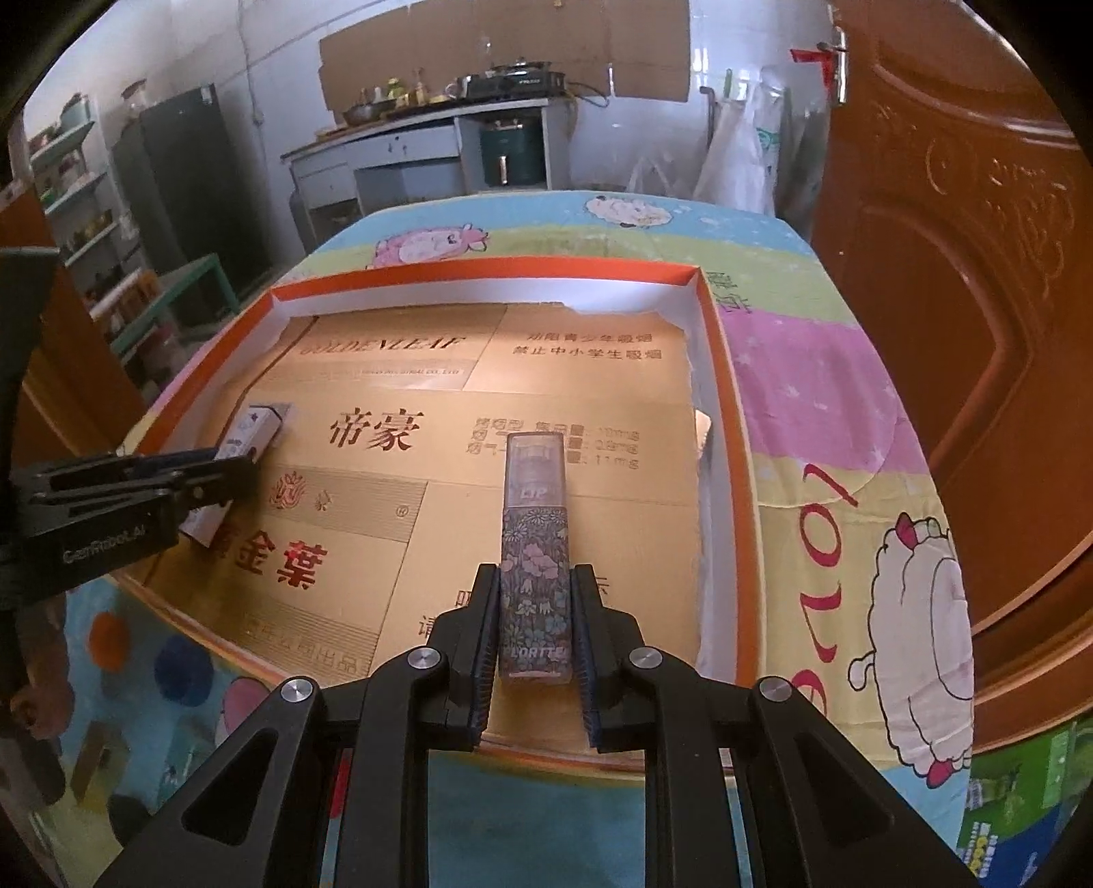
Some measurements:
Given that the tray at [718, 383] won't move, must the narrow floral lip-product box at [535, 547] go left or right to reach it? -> right
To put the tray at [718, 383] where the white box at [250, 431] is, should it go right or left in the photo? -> left
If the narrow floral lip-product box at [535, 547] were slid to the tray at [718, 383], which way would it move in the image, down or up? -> up
